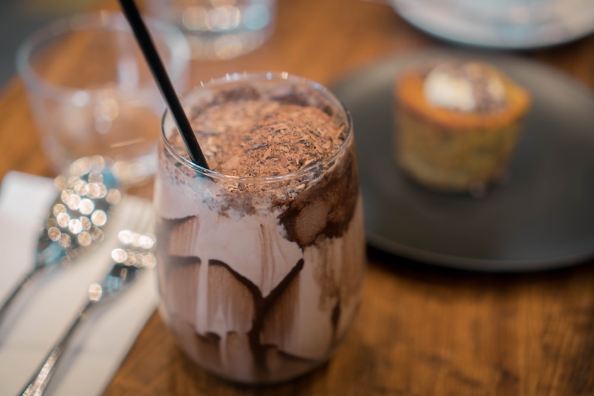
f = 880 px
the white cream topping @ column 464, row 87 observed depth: 47.7cm
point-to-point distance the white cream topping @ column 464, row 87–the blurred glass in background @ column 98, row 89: 21.5cm
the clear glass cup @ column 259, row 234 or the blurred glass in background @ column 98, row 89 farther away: The blurred glass in background
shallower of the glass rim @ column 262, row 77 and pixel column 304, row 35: The glass rim @ column 262, row 77
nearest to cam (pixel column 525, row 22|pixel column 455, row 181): Pixel column 455, row 181
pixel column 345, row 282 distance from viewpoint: 33.4cm
